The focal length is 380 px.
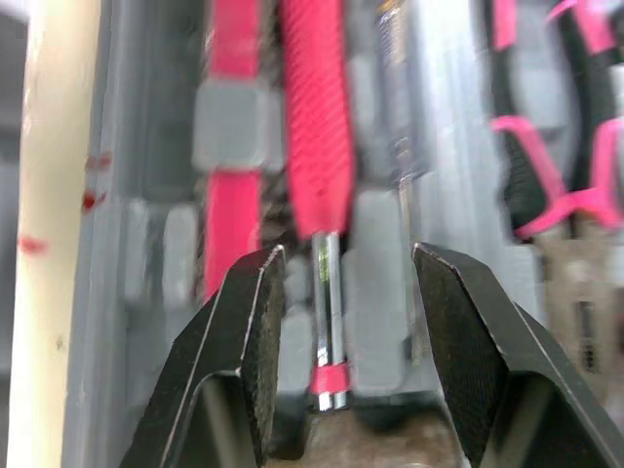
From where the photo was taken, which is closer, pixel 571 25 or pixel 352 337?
pixel 352 337

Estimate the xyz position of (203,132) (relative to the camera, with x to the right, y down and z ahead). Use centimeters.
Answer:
(-3.5, -3.3, 12.2)

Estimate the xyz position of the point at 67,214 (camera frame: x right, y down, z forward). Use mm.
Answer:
(-85, -7, 131)

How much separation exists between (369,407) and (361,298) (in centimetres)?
3.3

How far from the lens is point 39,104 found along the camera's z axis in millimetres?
137

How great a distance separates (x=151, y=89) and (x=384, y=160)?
0.084m

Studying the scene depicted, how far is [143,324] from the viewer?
11.7cm

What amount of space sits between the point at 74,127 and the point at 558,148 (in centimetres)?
17.4

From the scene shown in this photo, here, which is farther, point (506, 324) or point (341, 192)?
point (341, 192)

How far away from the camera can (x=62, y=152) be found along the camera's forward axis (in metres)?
0.134

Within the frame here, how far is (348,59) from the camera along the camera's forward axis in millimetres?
137

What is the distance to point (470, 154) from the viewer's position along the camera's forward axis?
13.0 cm

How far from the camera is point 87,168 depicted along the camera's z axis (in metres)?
0.114

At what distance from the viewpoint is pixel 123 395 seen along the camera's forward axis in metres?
0.113

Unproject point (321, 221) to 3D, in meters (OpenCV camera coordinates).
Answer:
(0.002, -0.004, 0.122)

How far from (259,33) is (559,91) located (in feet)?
0.366

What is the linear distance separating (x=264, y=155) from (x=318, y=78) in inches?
1.26

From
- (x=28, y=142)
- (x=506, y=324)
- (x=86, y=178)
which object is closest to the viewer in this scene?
(x=506, y=324)

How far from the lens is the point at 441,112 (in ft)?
0.437

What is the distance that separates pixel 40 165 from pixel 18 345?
0.062 meters

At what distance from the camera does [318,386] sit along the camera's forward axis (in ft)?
0.383

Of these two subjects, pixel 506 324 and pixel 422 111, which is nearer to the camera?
pixel 506 324

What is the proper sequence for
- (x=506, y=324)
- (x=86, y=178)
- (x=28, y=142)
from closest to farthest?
(x=506, y=324), (x=86, y=178), (x=28, y=142)
